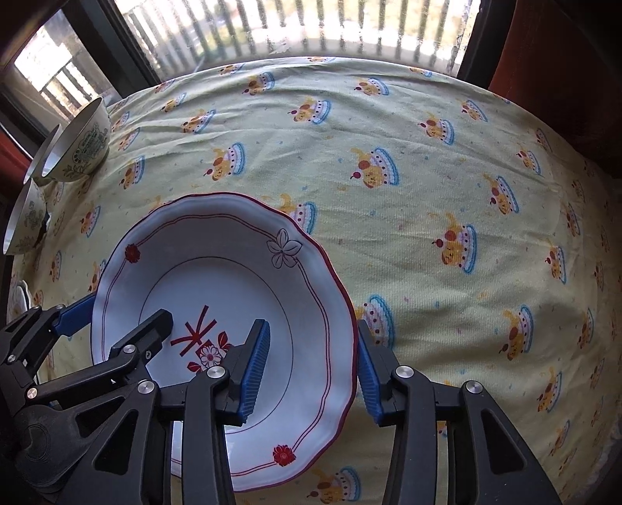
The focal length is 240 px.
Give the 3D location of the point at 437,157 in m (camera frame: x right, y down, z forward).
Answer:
(0.103, -0.087, 0.157)

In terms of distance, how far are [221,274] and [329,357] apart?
7.8cm

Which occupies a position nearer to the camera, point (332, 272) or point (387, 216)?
point (332, 272)

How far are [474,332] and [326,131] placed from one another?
0.597ft

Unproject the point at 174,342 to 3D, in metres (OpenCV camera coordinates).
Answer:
(-0.085, 0.049, 0.129)

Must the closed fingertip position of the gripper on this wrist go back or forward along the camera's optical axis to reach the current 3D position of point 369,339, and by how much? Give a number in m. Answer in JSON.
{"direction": "back", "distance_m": 0.032}

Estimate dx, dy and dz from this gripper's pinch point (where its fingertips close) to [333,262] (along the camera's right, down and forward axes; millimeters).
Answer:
(14, -39, 14)

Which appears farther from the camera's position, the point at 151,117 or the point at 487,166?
the point at 151,117

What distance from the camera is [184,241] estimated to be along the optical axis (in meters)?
0.132

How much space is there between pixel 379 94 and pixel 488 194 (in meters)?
0.137

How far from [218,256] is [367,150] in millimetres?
130

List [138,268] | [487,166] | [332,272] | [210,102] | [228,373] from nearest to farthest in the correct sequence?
[228,373] → [332,272] → [138,268] → [487,166] → [210,102]

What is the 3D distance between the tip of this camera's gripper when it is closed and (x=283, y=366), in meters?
0.024

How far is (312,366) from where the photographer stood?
108mm

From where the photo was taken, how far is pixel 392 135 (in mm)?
165

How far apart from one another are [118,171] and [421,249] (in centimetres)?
30.2

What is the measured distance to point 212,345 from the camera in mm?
129

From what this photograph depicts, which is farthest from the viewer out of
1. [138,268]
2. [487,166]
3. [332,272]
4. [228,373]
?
[487,166]

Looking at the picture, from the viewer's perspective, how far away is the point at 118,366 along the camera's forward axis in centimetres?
7.4

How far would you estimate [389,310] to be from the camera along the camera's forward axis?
13.0 cm

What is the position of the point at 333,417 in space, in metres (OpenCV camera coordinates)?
(0.011, 0.067, 0.091)

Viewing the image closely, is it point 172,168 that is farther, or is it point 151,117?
point 151,117

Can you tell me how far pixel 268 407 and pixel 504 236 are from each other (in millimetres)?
198

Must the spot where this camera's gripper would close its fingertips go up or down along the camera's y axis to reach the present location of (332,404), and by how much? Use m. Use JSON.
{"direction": "down", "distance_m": 0.025}

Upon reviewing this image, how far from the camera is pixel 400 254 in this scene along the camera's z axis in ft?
0.461

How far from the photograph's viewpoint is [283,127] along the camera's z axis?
0.176 metres

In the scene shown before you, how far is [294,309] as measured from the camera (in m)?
0.119
